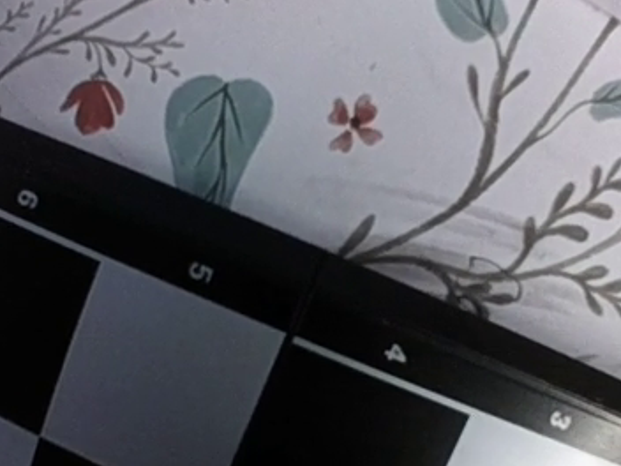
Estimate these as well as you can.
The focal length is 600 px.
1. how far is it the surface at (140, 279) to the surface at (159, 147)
0.029m
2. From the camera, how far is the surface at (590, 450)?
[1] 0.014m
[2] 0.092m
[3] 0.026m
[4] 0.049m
[2]
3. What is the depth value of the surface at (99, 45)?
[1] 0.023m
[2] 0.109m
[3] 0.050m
[2]
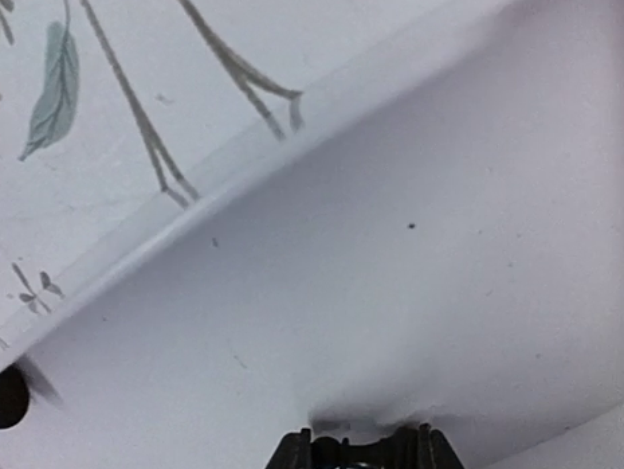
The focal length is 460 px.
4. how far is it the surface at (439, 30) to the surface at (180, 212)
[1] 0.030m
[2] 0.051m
[2]
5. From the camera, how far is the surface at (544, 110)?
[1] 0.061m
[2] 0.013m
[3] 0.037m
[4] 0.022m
[1]
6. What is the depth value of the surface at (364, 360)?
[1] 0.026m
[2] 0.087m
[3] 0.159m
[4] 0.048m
[2]
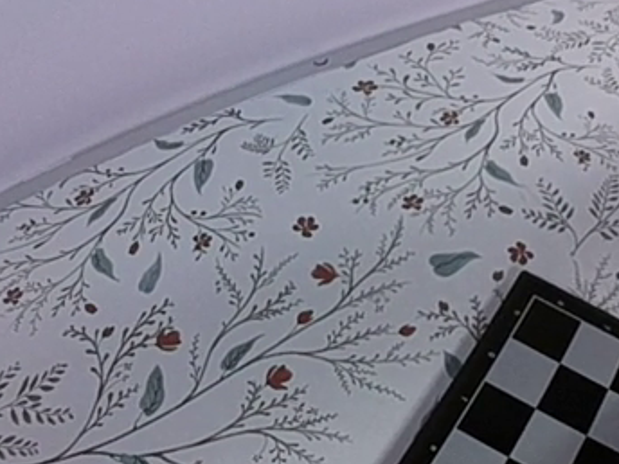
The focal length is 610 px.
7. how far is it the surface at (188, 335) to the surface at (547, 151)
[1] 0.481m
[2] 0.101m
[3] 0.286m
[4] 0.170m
[3]
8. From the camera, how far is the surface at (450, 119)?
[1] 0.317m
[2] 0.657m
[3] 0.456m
[3]
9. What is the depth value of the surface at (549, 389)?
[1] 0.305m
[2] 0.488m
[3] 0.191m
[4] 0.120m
[1]
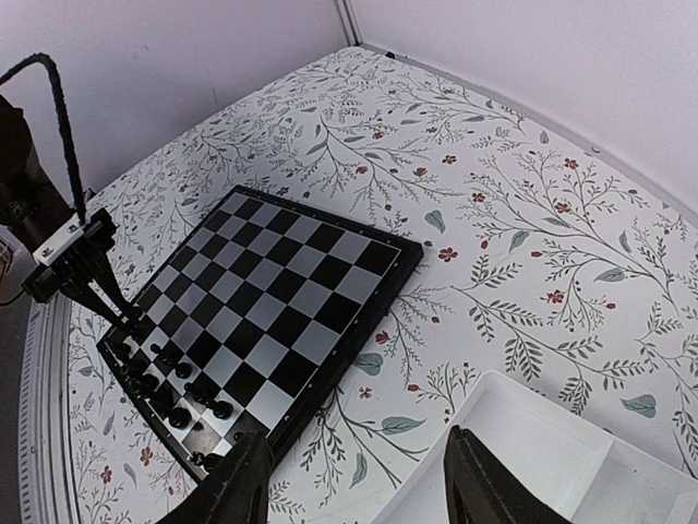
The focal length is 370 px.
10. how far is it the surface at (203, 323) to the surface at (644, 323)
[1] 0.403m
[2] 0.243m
[1]
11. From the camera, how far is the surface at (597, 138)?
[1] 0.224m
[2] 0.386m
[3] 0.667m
[2]
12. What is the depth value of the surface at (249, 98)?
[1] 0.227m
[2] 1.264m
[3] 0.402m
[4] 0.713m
[4]
